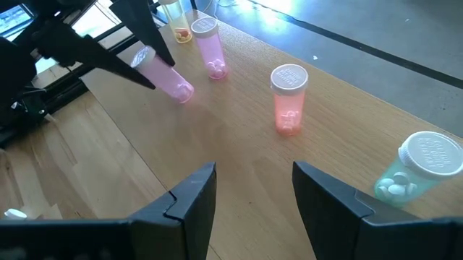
**Seen from the reverse side of a transparent slide of this photo, which side of the pink medicine bottle at (x=163, y=76) is the pale green bottle at (x=419, y=167) on: right or left?**
left

**Would pulling the pale green bottle at (x=419, y=167) toward the red-orange bottle at (x=288, y=100) mean dragging it to the left in the image?**
yes

**Suppose a radar at the camera lens pinged once. Would the echo off the pale green bottle at (x=419, y=167) arrive after the echo off the red-orange bottle at (x=288, y=100)?**
no

**With depth measured from the camera, does `depth(the pale green bottle at (x=419, y=167)) < depth(the pink medicine bottle at (x=163, y=76))` hold?**
yes

**Suppose the red-orange bottle at (x=288, y=100) was accidentally set down in the pink medicine bottle at (x=163, y=76)'s spot. To return it, should it go right or left in this view?**
right

